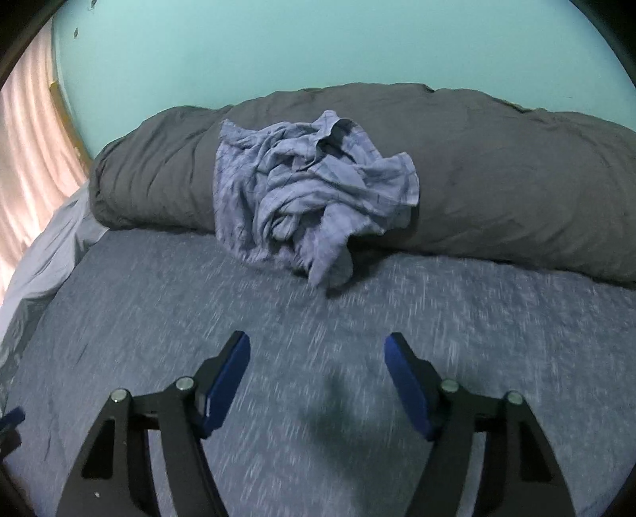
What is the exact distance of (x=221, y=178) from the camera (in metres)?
0.293

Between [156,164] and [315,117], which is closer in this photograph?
[315,117]

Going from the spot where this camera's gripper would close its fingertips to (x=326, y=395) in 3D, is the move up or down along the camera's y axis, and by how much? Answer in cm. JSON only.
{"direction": "down", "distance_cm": 7.2}

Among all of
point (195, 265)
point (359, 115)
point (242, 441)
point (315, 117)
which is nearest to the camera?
point (242, 441)

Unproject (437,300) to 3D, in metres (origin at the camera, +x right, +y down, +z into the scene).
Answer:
(0.126, 0.028, 0.234)

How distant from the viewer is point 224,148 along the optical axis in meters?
0.306

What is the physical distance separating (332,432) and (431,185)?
248 mm

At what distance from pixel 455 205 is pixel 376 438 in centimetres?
23.1

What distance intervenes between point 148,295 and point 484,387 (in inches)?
18.25

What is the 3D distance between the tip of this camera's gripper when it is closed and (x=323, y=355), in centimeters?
10.5

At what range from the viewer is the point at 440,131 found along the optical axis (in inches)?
8.31

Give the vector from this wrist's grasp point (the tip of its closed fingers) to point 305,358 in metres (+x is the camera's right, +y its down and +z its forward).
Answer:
(-0.012, 0.045, 0.097)

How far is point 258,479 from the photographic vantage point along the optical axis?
152 millimetres

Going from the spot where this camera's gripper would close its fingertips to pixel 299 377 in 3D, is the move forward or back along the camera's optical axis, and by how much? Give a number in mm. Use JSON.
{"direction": "forward", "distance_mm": 85}

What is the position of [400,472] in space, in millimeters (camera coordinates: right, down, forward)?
(67, 161, 140)

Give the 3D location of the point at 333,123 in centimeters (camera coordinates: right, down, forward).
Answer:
(1.7, -15.4, 21.9)

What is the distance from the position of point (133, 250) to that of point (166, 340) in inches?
12.29

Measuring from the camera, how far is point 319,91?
32.5 centimetres

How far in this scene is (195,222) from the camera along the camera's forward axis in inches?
14.03

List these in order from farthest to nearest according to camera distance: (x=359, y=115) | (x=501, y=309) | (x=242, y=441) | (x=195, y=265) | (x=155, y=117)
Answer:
1. (x=155, y=117)
2. (x=195, y=265)
3. (x=359, y=115)
4. (x=501, y=309)
5. (x=242, y=441)

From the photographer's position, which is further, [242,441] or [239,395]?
[239,395]

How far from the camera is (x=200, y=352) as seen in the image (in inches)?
9.77

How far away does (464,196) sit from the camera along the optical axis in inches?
8.21

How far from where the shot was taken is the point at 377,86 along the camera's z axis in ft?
0.913

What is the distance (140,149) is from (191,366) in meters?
0.484

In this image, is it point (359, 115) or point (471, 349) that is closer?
point (471, 349)

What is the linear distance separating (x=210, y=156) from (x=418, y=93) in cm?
32.0
